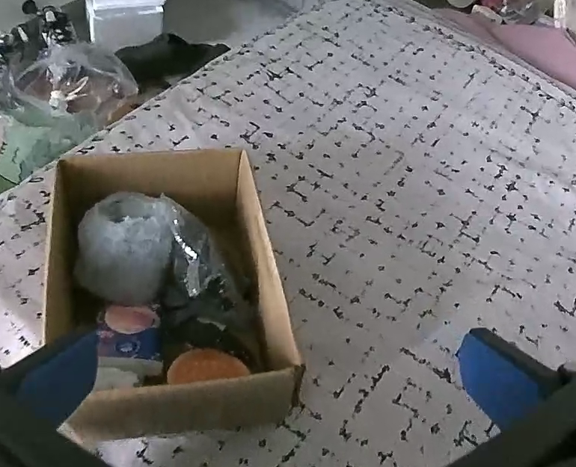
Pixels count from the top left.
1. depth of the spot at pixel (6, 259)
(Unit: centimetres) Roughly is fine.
Approx. 44 cm.
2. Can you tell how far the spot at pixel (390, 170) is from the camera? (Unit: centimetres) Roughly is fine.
Approx. 59 cm.
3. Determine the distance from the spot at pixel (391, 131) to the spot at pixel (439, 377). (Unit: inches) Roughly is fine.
Approx. 12 in.
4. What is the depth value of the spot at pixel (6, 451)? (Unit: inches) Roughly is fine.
Approx. 3 in.
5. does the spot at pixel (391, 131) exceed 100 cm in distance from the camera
No.
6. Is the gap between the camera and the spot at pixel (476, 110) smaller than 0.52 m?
No.
